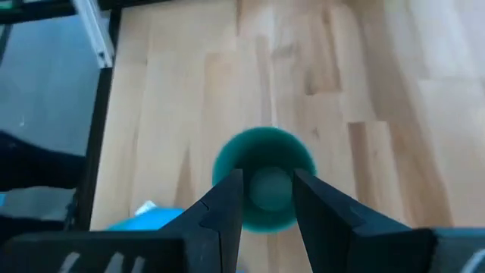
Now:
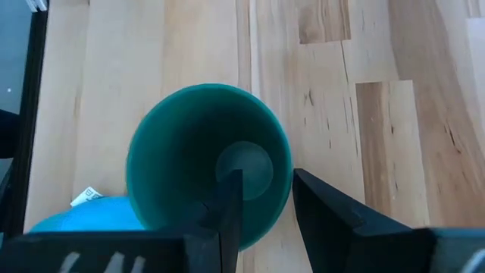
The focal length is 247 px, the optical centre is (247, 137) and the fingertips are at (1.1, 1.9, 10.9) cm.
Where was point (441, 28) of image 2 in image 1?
[403, 86]
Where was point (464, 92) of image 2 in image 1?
[421, 129]
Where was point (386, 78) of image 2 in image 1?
[367, 119]
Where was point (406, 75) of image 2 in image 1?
[382, 117]
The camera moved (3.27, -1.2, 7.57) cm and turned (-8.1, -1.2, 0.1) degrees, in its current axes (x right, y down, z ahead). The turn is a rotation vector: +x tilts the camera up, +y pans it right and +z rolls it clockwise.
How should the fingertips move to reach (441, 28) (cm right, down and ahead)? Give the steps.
Match in image 1: (403, 86)
Lens distortion: small
Without the rotation = (403, 86) rotated by (8.1, 1.2, -0.1) degrees = (417, 47)
Parallax in x = 417 - 441 = -24 px
Pixels from centre = 417 - 247 = 170 px
Depth = (focal length · move right - pixels from centre · move ahead) / parallax = (247 · 3.27 - 170 · 7.57) / (-24) = (807.69 - 1286.9) / (-24) = -479.21 / (-24) = 20.0 cm
Right of the camera ≈ 15.9 cm
Down from the camera ≈ -9.0 cm
Offset = (right, down, depth) - fingertips = (15.9, -9.0, 20.0) - (1.1, 1.9, 10.9) = (14.8, -10.9, 9.1) cm
Would closing now pinch that exact spot? no
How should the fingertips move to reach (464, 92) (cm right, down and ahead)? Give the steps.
Match in image 1: (421, 129)
Lens distortion: small
Without the rotation = (421, 129) rotated by (8.1, 1.2, -0.1) degrees = (432, 93)
Parallax in x = 432 - 464 = -32 px
Pixels from centre = 432 - 247 = 185 px
Depth = (focal length · move right - pixels from centre · move ahead) / parallax = (247 · 3.27 - 185 · 7.57) / (-32) = (807.69 - 1400.45) / (-32) = -592.76 / (-32) = 18.5 cm
Right of the camera = (x - centre x) · depth / focal length = (464 - 247) · 18.5 / 247 = 16.3 cm
Down from the camera = (y - centre y) · depth / focal length = (92 - 137) · 18.5 / 247 = -3.4 cm
Offset = (right, down, depth) - fingertips = (16.3, -3.4, 18.5) - (1.1, 1.9, 10.9) = (15.2, -5.3, 7.6) cm
Would closing now pinch that exact spot? no
